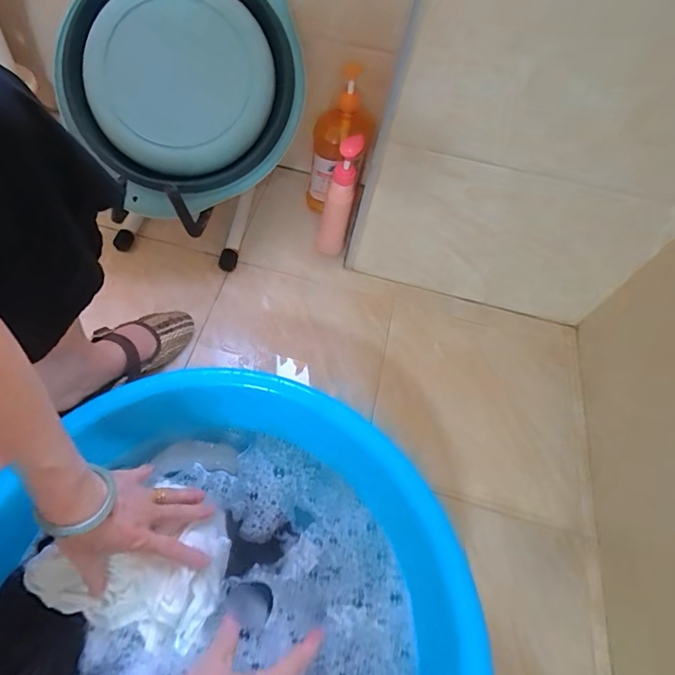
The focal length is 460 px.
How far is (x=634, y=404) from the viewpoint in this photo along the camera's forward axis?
0.661m

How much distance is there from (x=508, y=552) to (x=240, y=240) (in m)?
0.631

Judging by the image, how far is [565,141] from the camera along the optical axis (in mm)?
573

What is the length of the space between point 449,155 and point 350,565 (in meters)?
0.519

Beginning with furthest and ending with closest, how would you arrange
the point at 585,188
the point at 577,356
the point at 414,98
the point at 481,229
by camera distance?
the point at 577,356 > the point at 481,229 > the point at 585,188 > the point at 414,98

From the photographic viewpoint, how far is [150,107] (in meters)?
0.619

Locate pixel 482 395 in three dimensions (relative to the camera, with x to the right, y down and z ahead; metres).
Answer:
(0.222, 0.084, 0.772)

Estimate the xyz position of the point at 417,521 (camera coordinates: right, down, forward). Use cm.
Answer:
(8.0, 19.0, 52.9)

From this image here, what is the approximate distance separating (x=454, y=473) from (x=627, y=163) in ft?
1.508

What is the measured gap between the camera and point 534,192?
2.118 feet

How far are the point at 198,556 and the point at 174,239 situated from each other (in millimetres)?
550

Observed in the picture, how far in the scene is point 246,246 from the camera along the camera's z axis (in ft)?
2.744

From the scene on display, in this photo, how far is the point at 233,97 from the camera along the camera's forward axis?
64.2 centimetres

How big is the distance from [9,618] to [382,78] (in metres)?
0.846

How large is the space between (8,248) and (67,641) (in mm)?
380

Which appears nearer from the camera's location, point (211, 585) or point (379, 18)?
point (211, 585)

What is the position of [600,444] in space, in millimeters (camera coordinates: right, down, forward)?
(358, 141, 706)

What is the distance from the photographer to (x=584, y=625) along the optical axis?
63.6cm

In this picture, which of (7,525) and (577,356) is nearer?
(7,525)

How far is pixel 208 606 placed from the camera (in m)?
0.496

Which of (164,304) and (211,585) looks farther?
(164,304)

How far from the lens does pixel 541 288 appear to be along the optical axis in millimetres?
792

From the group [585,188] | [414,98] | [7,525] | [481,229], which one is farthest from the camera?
[481,229]
